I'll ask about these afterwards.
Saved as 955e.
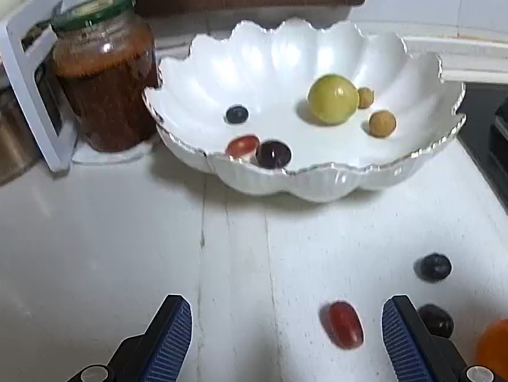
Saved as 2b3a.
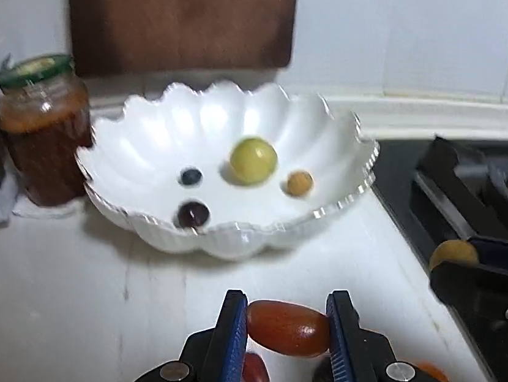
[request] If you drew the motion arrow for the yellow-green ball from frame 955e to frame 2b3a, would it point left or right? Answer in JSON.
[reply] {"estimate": "left"}
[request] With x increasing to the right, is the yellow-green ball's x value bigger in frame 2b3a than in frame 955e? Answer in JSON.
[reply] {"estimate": "no"}
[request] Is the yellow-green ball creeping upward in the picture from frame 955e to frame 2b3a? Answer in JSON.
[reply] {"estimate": "no"}
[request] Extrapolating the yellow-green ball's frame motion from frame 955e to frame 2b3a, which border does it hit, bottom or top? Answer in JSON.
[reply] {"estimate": "bottom"}
